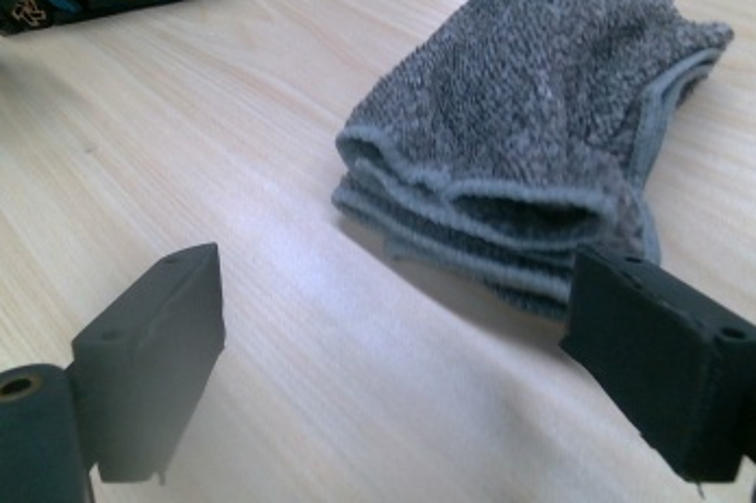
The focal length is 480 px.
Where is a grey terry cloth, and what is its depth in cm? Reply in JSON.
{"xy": [500, 138], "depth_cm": 13.2}
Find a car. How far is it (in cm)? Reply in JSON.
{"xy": [33, 5], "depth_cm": 25.0}
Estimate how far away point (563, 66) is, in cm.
14.0
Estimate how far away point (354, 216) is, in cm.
16.5
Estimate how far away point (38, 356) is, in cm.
15.3
